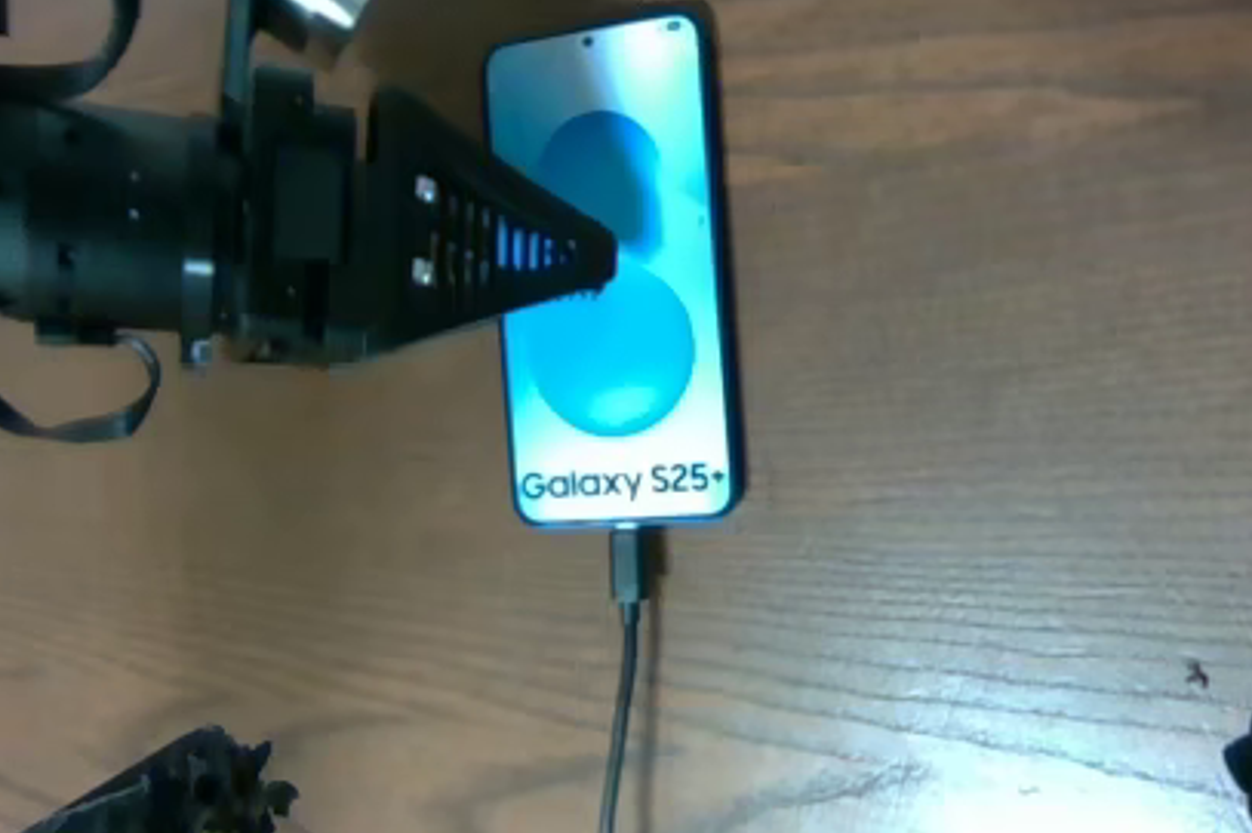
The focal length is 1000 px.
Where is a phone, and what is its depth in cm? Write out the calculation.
Position in the image: (604, 118)
Opposite edges: (596, 24), (630, 521)
Apparent span = sqrt((630 - 596)**2 + (521 - 24)**2) = 498 px
True span ~ 16.1 cm
Distance = focal length * true span / apparent span = 1000 * 16.1 / 498 = 32.3 cm
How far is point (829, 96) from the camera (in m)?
0.296
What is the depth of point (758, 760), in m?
0.315
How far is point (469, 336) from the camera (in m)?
0.361
